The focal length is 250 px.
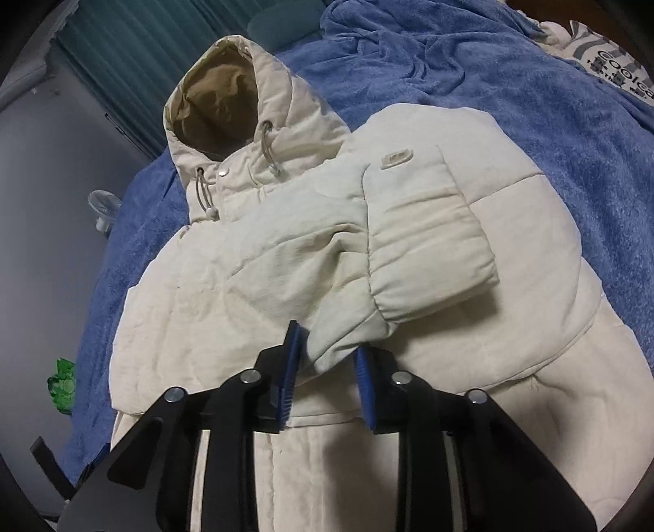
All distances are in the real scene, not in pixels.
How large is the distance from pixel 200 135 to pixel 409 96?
32.2 centimetres

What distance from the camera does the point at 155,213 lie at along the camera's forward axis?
46.1cm

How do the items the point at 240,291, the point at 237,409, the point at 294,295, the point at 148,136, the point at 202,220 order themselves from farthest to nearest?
1. the point at 148,136
2. the point at 202,220
3. the point at 240,291
4. the point at 294,295
5. the point at 237,409

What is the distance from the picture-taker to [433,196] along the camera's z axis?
106 mm

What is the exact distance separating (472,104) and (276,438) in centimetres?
42.7

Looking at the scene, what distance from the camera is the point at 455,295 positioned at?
9.2 cm

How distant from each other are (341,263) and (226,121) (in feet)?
1.208

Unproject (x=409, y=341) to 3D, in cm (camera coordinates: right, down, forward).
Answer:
(4.1, 3.7, 12.0)

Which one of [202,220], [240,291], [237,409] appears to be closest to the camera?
[237,409]

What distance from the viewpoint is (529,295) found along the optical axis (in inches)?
3.89

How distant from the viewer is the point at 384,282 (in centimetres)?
10.2

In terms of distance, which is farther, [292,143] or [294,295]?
[292,143]

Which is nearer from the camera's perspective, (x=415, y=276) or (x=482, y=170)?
(x=415, y=276)

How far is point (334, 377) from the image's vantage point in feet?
0.415

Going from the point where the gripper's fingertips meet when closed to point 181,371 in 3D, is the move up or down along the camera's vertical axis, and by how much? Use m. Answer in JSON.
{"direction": "down", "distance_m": 0.044}

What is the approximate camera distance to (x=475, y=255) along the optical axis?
0.090 m

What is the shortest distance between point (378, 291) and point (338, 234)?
0.034m

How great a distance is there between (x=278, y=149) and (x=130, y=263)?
0.416 meters

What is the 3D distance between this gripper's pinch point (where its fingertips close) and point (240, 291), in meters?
0.059

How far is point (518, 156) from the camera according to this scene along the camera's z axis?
0.128 meters

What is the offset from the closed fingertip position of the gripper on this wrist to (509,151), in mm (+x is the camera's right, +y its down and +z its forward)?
(130, -121, 3)

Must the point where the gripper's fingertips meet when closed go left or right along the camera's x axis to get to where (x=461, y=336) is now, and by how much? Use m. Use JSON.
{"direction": "right", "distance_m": 0.065}

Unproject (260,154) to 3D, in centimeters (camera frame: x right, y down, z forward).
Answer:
(-7.7, -13.1, 26.2)

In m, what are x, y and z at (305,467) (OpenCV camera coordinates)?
(-0.013, 0.119, 0.116)

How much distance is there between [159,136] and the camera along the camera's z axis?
5.383 ft

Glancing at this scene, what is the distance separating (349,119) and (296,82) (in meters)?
0.093
